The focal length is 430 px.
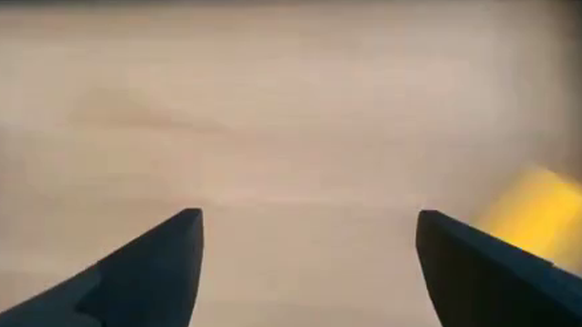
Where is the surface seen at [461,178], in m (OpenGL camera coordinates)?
(0.085, -0.008, -0.218)

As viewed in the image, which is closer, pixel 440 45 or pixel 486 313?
pixel 486 313

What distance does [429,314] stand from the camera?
201mm

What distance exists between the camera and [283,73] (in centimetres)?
25.1

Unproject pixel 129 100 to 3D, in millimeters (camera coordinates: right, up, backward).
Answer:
(-100, 39, -261)

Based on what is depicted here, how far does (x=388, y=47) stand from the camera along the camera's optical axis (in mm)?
247

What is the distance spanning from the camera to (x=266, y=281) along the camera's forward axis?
21.6cm

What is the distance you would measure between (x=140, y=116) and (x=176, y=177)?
0.048m

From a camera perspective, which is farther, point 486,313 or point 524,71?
point 524,71

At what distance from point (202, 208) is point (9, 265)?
0.386 ft

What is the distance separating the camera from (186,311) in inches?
3.53

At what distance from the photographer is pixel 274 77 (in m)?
0.252

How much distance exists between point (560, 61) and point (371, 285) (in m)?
0.155

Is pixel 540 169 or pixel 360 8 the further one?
pixel 360 8

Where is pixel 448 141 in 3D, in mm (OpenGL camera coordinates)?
(81, 12, -225)

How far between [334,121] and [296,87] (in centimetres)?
3.1

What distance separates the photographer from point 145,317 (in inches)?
2.74

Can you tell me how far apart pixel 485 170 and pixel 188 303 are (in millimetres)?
176

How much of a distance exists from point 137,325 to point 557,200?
20.0 centimetres

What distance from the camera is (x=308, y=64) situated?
0.823 feet

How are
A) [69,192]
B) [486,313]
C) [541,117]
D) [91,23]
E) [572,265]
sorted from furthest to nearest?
[91,23] > [69,192] > [541,117] > [572,265] > [486,313]

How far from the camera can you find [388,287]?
20.7 centimetres

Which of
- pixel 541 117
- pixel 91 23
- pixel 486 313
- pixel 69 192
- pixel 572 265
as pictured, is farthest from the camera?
pixel 91 23
